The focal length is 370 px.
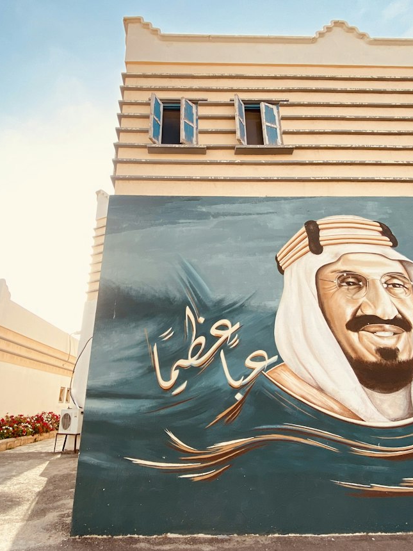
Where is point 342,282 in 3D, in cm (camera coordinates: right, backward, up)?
(218, -609, -8)

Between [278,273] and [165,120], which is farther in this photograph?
[165,120]

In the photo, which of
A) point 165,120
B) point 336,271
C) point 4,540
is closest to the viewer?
point 4,540

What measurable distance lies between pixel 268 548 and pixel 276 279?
3.45 metres

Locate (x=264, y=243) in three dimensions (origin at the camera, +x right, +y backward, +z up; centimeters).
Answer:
(95, -614, 54)

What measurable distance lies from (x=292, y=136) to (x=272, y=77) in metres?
1.54

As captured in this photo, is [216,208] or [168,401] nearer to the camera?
[168,401]

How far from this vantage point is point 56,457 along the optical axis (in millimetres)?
10941

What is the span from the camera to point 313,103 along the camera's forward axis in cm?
727

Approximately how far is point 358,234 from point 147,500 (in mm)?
5089

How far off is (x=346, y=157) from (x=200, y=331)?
4233 mm

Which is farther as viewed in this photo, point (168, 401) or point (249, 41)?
point (249, 41)

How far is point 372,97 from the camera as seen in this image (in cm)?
746

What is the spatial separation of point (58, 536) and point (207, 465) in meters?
2.05

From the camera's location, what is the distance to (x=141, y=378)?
5.37 meters

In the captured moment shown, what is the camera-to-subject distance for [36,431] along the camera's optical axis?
15.2 meters

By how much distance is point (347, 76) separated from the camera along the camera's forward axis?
24.9 feet

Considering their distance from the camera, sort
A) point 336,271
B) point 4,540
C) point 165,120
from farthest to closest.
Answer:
point 165,120
point 336,271
point 4,540

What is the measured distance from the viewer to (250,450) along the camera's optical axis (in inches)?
209

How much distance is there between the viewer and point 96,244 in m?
13.8

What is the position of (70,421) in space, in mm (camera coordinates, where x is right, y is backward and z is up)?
(-4177, -11603, -4434)

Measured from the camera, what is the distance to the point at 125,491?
503 centimetres

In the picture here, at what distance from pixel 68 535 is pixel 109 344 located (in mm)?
2400
